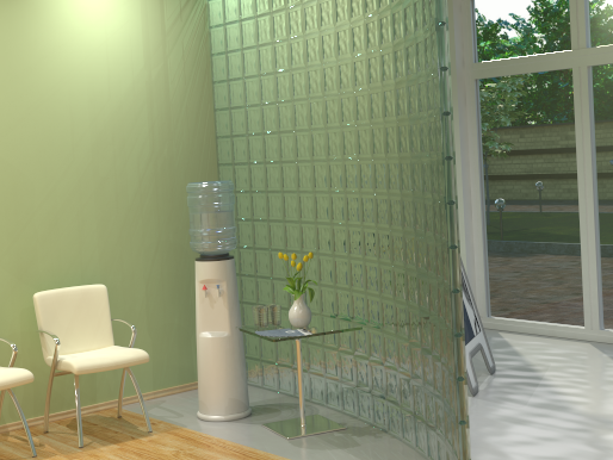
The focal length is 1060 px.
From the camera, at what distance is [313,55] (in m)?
6.64

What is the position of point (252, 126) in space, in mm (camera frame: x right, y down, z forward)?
(-378, -719, 7338)

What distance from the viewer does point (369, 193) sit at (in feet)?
20.1

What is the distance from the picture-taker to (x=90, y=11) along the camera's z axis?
7.04m

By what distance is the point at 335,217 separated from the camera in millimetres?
6571

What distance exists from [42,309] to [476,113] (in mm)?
4351

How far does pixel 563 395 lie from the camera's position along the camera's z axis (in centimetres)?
685

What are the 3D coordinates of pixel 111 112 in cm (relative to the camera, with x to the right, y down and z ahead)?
(-133, -80, 717)

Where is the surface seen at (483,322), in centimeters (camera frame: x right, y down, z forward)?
(157, 82, 940)

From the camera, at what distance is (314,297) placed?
6.90 m

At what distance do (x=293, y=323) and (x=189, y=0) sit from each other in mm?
2631

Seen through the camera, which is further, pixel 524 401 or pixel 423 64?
pixel 524 401

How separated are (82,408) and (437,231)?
314cm

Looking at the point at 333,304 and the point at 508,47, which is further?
the point at 508,47

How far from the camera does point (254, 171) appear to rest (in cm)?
737

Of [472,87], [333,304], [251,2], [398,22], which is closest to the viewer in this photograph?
[398,22]

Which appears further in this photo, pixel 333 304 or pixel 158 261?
pixel 158 261

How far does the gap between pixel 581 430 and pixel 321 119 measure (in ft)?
7.91

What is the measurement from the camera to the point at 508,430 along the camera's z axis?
610 centimetres

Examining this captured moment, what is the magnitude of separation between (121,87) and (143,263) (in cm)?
123

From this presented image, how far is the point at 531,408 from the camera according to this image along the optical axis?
657 cm

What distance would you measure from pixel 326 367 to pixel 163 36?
2.59 metres

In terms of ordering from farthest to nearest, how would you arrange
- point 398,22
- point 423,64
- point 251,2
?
point 251,2
point 398,22
point 423,64
